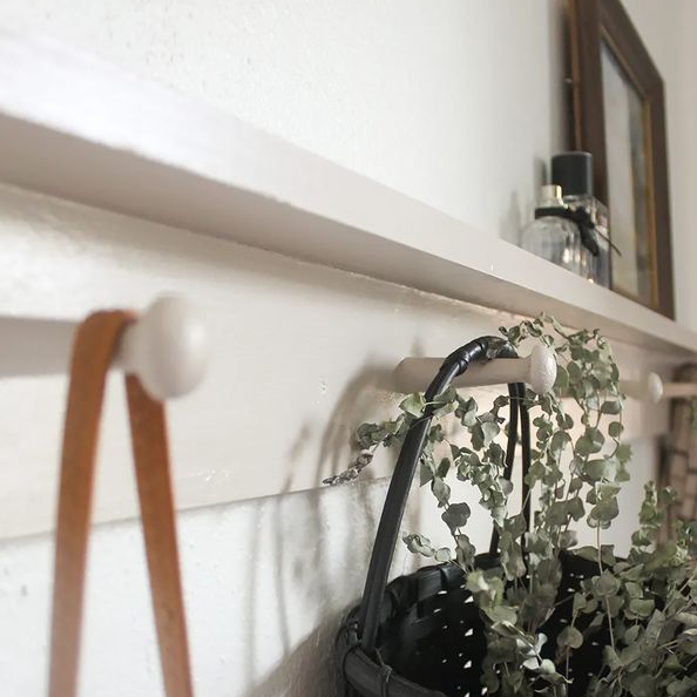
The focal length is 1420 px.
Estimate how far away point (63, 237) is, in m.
0.550
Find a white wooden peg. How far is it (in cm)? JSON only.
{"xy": [481, 373], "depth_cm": 72.6}
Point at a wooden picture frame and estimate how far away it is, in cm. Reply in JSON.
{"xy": [623, 135], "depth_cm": 128.4}
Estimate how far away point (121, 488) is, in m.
0.579
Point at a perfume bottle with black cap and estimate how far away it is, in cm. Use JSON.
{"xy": [583, 215], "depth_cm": 102.8}
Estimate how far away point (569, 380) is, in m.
0.734
